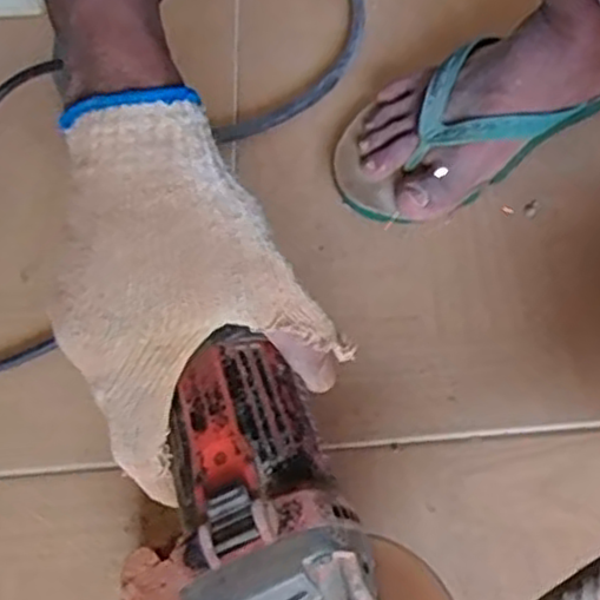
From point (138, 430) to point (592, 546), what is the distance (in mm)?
251

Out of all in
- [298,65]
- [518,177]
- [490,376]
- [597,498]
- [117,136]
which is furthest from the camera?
[298,65]

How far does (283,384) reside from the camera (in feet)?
1.101

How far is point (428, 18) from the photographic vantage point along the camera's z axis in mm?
678

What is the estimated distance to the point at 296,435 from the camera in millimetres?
323

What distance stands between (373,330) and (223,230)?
7.99 inches

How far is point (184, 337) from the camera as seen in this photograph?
12.93 inches

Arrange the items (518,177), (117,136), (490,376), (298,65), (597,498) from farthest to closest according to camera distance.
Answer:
(298,65) → (518,177) → (490,376) → (597,498) → (117,136)

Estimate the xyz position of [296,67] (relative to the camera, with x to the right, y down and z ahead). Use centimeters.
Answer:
(-0.1, -19.2, 65.5)

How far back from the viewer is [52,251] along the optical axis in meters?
0.578

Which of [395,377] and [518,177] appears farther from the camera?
[518,177]

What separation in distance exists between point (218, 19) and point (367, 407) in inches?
16.43

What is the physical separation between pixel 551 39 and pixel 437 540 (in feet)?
1.074

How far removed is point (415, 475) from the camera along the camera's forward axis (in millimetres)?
457

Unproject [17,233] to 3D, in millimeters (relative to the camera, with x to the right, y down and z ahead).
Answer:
(-194, -48, 578)

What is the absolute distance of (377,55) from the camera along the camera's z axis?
2.128 feet

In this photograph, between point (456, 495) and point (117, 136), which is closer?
point (117, 136)

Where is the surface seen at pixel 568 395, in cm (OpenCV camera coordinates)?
(16.2, 5.6, 47.6)

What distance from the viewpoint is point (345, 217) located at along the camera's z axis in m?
0.559

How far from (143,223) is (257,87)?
35.0cm

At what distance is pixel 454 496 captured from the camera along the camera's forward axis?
450mm

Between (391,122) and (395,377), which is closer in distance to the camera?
(395,377)

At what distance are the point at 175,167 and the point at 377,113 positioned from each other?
0.958 feet
